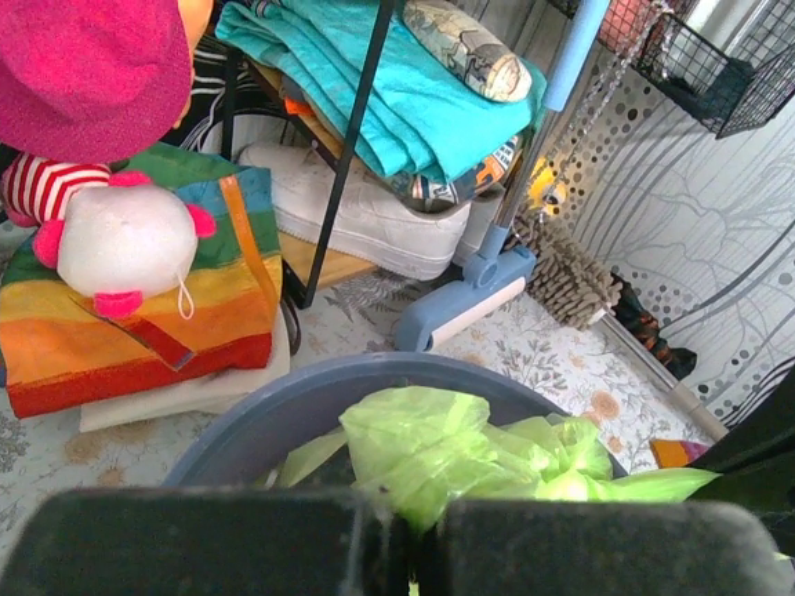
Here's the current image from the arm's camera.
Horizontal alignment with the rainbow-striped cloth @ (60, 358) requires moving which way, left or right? It's left for the rainbow-striped cloth @ (60, 358).
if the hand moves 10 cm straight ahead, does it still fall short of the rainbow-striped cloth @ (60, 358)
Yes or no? yes
